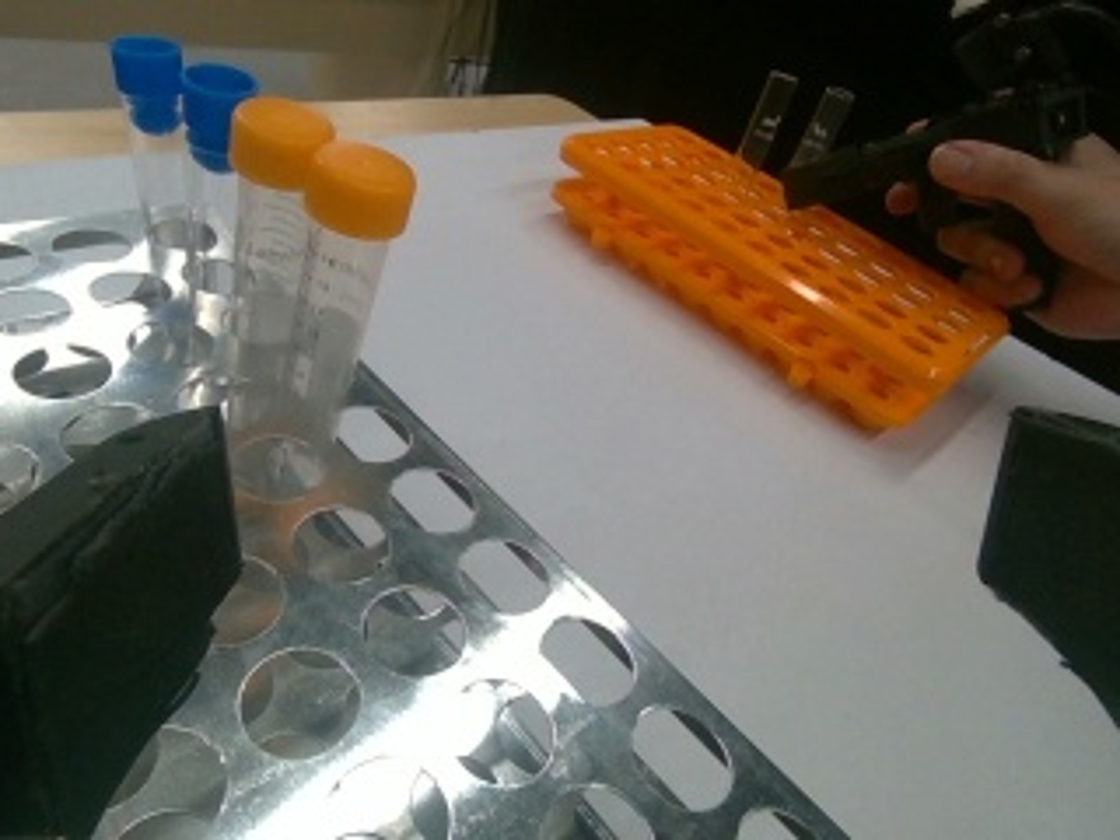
Nudging the orange cap at (362, 180) so it sits further from the image's vertical centre line means moving it which way, left or right?
Left.
Suppose I mirror this picture across its horizontal axis. Would the orange rack at (869, 330) then appear on the right or left?
Right.
If a camera's view just spans the orange rack at (869, 330), would the orange cap at (362, 180) at that same distance fit inside it too?
Yes.
